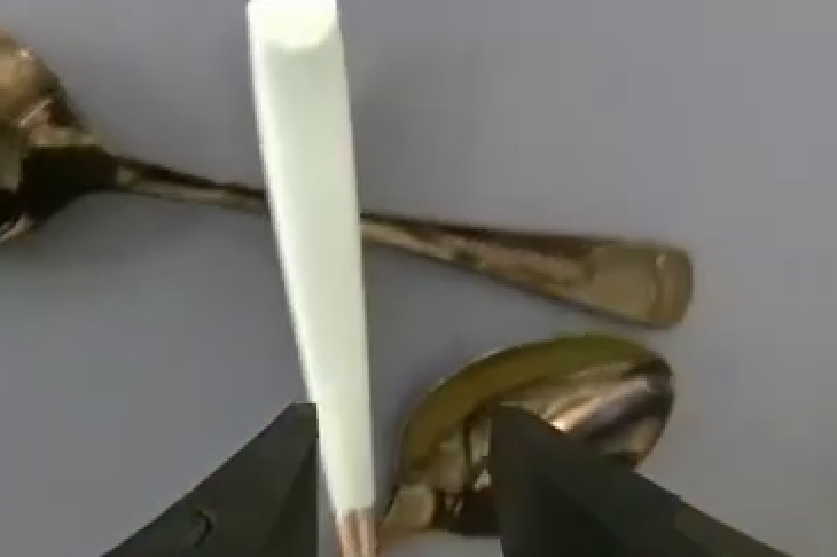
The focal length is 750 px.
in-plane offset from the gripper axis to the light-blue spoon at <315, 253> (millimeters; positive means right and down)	[-14, -22]
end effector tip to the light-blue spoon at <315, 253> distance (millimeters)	33
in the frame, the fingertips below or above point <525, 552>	above
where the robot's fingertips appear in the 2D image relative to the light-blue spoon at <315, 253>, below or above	below
